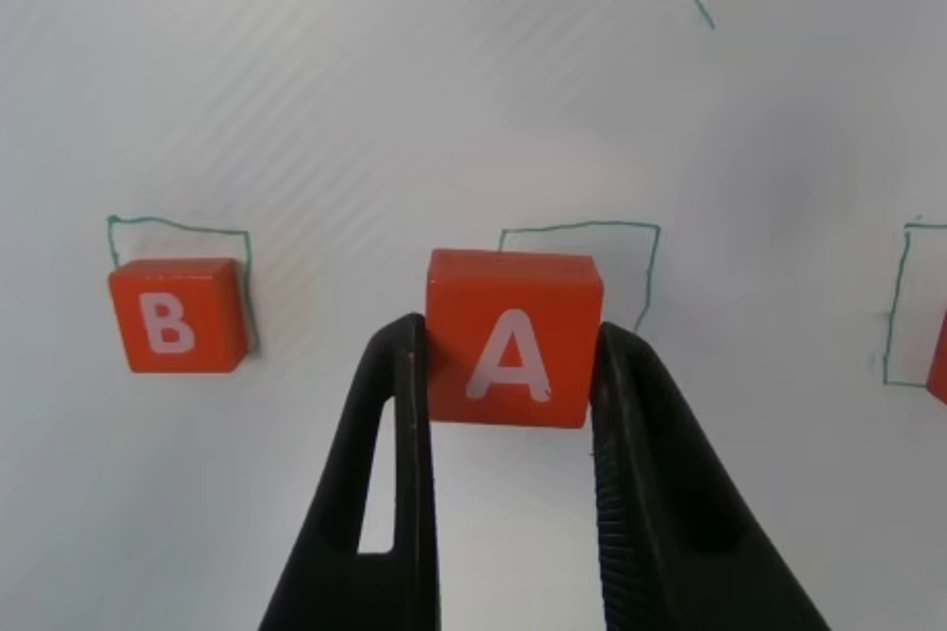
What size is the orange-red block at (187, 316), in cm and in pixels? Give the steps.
True size ≈ 3.2 cm
Endpoints: (117, 319), (241, 314)
Size in the image = √((241 − 117)² + (319 − 314)²) = 124 px
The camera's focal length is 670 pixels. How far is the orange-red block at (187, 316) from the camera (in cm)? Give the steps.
Distance = focal length × true size ÷ size in the image = 670 × 3.2 ÷ 124 = 17.3 cm
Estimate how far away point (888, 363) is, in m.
0.189
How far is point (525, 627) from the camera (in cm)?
23.8
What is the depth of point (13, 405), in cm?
21.0
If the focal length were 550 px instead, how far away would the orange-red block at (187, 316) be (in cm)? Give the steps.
Distance = focal length × true size ÷ size in the image = 550 × 3.2 ÷ 124 = 14.2 cm
